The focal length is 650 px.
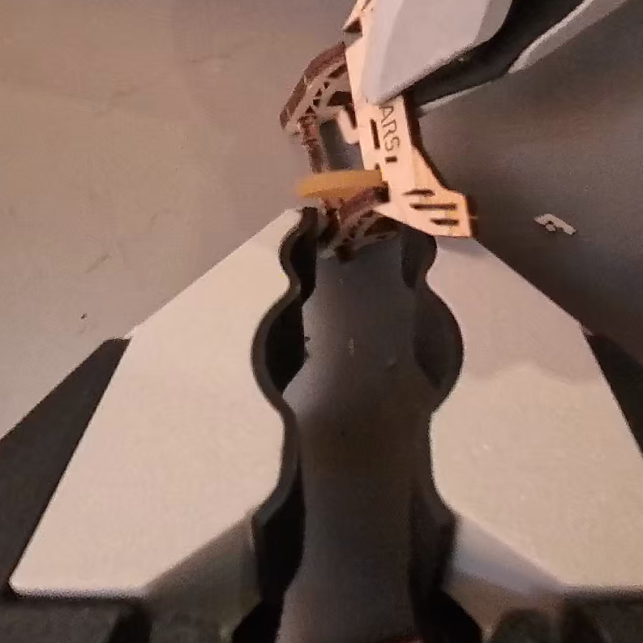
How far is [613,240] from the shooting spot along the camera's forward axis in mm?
143

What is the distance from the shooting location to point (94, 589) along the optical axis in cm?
6.6

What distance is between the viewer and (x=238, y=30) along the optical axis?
16.4 centimetres

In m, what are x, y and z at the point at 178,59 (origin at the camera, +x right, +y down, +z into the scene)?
(-0.036, -0.068, 0.166)

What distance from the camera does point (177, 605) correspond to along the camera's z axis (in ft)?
0.219

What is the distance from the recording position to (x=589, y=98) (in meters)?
0.147

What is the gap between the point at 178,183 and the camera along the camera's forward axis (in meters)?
0.162

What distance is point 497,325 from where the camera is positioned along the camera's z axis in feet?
0.313

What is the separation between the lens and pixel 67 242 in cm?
16.5

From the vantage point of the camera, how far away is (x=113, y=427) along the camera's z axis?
0.083 m
